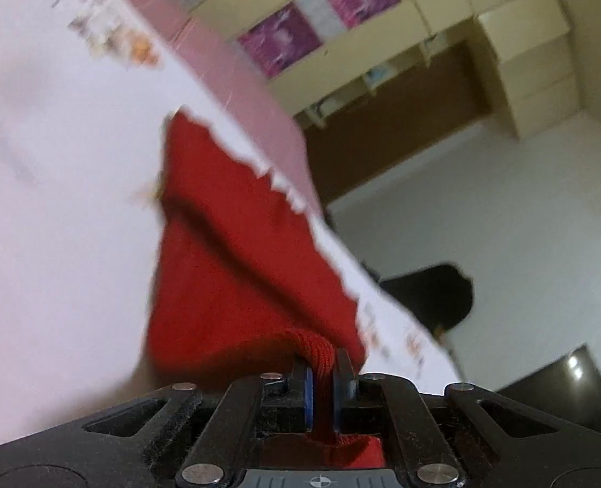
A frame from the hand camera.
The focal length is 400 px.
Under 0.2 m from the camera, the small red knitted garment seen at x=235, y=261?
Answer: nope
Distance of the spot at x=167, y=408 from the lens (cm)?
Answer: 8.2 cm
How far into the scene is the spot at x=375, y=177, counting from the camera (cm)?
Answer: 385.1 cm
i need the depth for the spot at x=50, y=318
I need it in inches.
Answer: 6.9 in
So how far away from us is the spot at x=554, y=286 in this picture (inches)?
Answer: 90.7 in
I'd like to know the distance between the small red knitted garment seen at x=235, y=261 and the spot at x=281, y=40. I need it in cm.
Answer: 247.8 cm
